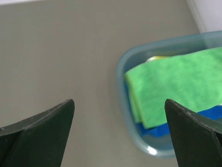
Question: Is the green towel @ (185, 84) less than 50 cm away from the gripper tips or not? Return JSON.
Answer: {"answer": true}

